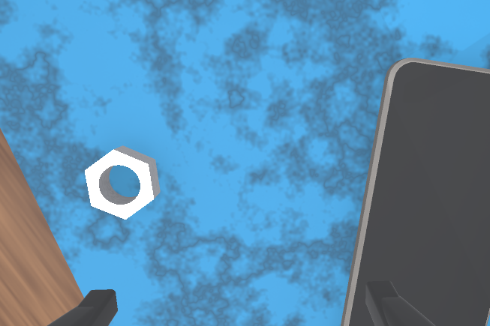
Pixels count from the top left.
1. How far forward along the tool axis does the phone sit relative to the gripper's fingertips? Tell me briefly.
76mm ahead.
2. Gripper aimed at the nut, within 40mm?
no
3. Are you pointing at the phone closely enough that the miss is under 50mm?
no
4. How far is the nut beyond where the jaws currently end, along the gripper axis? Tell me briefly.
Approx. 70mm.
5. Operator question: is the point at (479, 139) to the gripper's left in this view?
no
6. Please estimate how far the point at (479, 139) lies ahead of the gripper tips along its pointing axis. Tell me briefly.
Something like 77mm.
7. What's the along-axis gap between the gripper tips and the point at (480, 94)? Tell me briefly.
The point at (480, 94) is 78mm ahead.
8. Are you pointing at the point at (480, 94) closely enough that the miss is under 50mm?
no
